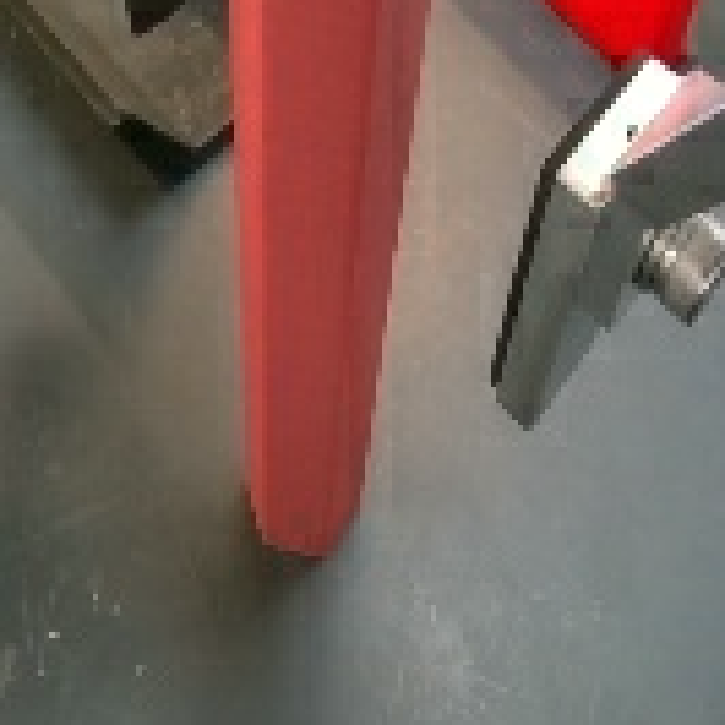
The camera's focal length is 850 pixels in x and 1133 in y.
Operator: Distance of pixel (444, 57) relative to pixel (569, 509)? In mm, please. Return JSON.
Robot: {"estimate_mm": 143}
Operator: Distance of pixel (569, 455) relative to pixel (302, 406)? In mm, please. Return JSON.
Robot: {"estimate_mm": 101}
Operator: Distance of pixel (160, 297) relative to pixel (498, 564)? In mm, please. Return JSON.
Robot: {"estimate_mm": 119}
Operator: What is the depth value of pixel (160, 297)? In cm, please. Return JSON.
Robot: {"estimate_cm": 26.6}
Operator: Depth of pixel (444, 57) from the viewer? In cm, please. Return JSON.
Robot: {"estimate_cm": 32.4}
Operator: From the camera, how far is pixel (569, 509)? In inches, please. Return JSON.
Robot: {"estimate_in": 9.7}
